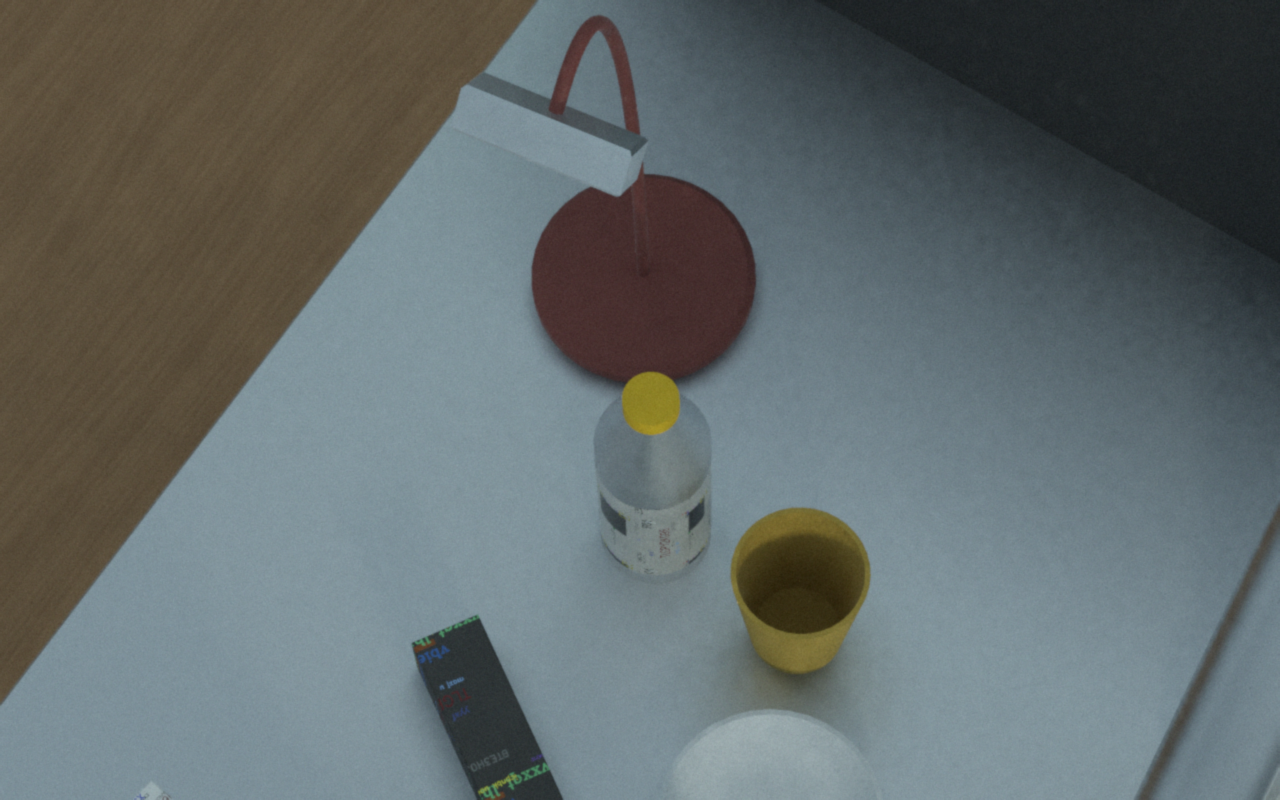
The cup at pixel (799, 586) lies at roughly 6.5 feet from the camera.
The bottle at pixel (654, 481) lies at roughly 6.1 feet from the camera.
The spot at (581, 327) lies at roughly 6.7 feet from the camera.
